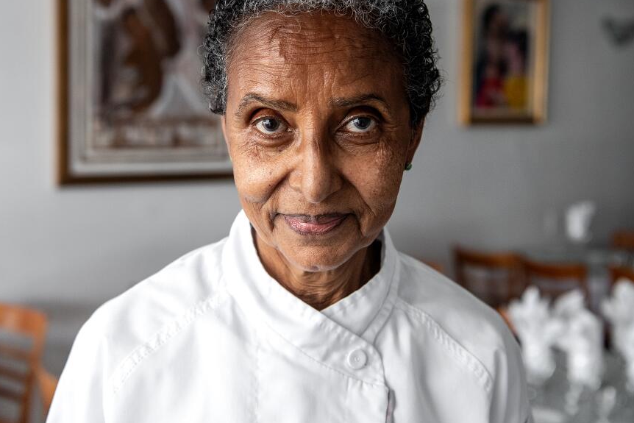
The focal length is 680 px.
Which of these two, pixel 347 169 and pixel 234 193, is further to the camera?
pixel 234 193

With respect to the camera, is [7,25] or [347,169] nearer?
[347,169]

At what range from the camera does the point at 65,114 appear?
3.19 meters

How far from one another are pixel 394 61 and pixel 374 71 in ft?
0.13

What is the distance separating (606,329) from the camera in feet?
13.7

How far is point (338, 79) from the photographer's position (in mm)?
747

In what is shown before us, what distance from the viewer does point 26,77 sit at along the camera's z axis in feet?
10.2

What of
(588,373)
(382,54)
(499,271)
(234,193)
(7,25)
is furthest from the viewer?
(499,271)

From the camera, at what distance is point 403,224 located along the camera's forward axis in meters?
4.29

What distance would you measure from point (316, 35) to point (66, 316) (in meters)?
2.96

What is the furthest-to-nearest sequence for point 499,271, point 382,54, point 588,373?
point 499,271
point 588,373
point 382,54

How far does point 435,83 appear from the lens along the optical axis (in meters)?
0.89

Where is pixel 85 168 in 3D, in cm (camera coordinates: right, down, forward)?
(-114, -21, 330)

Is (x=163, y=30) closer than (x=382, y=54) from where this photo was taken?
No

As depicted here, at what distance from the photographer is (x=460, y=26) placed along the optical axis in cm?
440

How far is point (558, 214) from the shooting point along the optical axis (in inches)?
198

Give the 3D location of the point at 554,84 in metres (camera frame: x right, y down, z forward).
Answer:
(1.70, -0.91, 4.96)

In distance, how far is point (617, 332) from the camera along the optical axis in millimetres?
2367

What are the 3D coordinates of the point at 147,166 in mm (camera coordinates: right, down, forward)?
(-872, -230, 3465)

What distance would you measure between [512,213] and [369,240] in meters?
4.18

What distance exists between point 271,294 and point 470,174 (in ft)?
12.6

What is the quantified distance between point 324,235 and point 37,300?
9.34 feet

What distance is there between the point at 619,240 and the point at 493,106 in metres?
1.53
